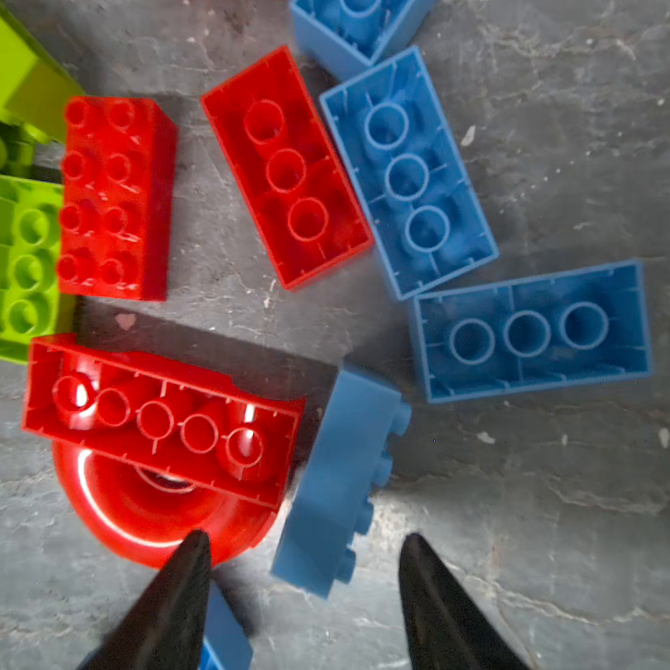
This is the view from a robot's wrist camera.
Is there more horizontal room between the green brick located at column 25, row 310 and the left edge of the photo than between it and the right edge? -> no
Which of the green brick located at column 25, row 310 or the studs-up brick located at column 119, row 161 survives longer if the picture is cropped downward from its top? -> the green brick
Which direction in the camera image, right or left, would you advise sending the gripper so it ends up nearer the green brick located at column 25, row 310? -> left
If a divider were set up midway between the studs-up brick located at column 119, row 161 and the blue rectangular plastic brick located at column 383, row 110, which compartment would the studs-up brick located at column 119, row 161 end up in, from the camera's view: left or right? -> left
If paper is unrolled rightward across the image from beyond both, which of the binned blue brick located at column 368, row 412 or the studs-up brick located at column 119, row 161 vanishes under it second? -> the binned blue brick
